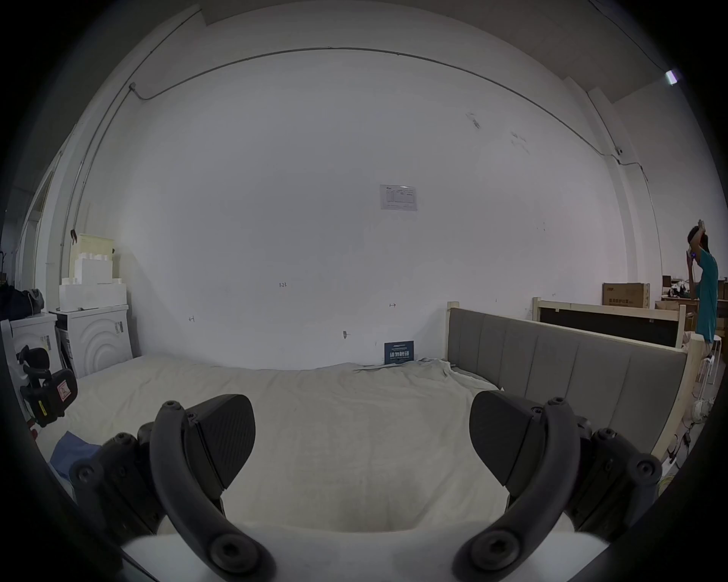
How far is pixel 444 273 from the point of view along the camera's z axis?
124.1cm

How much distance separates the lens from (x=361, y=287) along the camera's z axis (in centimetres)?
118.6

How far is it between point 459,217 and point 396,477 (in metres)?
1.372

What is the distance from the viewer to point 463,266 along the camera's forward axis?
49.49 inches

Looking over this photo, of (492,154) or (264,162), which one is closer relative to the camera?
(264,162)

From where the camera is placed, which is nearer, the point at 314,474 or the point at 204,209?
the point at 314,474

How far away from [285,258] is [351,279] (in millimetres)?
385

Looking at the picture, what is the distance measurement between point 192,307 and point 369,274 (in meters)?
1.123

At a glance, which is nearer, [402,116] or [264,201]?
[264,201]

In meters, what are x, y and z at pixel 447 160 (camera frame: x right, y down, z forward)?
(0.568, -0.898, 1.231)

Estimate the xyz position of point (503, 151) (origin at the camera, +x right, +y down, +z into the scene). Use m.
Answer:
(1.147, -1.156, 1.292)

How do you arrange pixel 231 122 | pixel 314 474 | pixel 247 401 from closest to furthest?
pixel 247 401, pixel 314 474, pixel 231 122

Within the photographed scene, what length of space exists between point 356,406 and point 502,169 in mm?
1858

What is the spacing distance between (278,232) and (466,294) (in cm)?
118.4

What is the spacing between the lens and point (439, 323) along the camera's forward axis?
124.2 centimetres

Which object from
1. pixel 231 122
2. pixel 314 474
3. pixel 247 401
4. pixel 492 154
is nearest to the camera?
pixel 247 401

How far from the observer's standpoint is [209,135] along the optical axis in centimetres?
102.6

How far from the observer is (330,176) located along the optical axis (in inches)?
45.26

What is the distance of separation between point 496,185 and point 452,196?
17.25 inches

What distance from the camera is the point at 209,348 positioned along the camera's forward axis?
1077 millimetres

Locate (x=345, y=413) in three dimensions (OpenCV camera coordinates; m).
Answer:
(-0.063, 0.414, 0.655)

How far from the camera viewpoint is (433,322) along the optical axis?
1.238 metres

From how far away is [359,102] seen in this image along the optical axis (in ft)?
3.780
